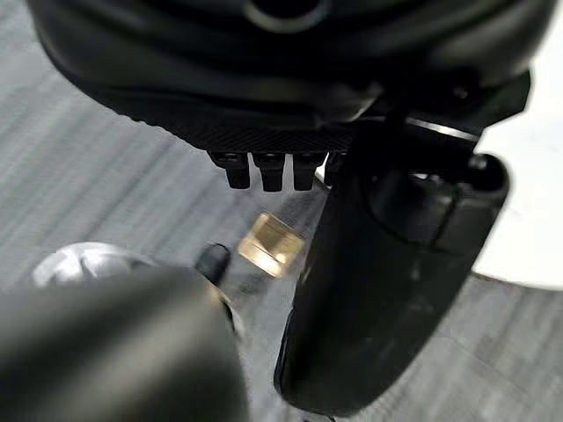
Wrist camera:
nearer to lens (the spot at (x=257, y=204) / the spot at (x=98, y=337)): The spot at (x=98, y=337)
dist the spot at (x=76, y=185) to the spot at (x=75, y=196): 1.0 inches
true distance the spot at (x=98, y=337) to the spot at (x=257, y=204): 21.1 inches
